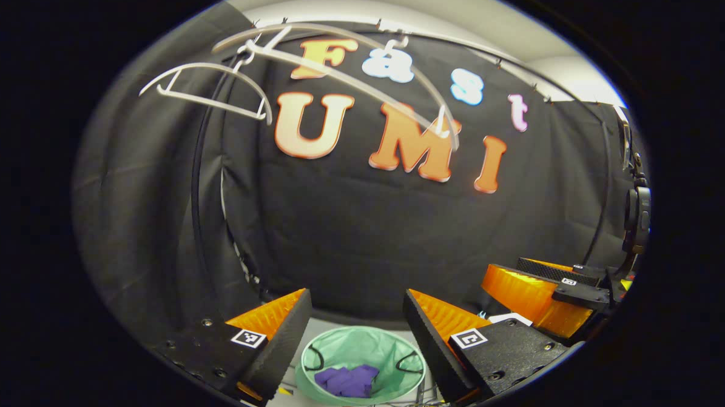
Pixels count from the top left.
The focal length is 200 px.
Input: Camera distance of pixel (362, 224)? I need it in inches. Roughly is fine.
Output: 26
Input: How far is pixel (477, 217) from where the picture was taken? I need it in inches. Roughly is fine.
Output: 25
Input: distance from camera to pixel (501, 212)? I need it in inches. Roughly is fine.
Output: 24
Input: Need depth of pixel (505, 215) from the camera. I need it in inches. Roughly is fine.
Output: 24
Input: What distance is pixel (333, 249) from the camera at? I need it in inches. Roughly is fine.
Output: 27
